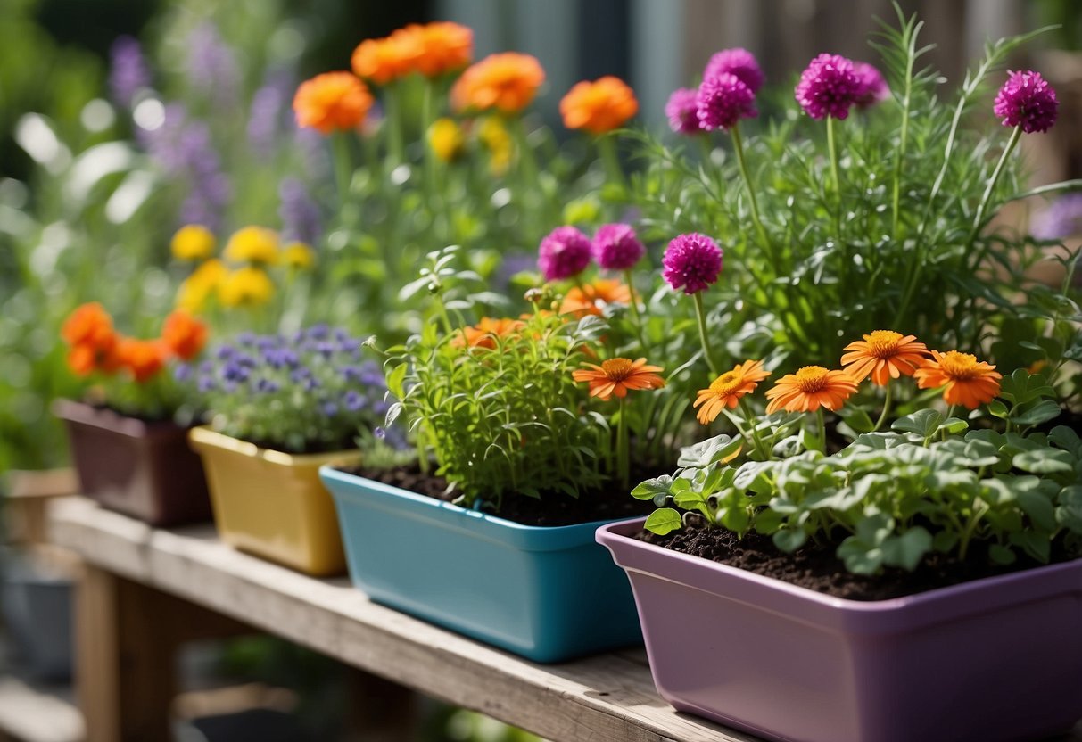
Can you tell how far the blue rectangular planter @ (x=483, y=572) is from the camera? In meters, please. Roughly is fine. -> 1.5
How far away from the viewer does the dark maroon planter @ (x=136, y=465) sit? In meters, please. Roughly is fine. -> 2.0
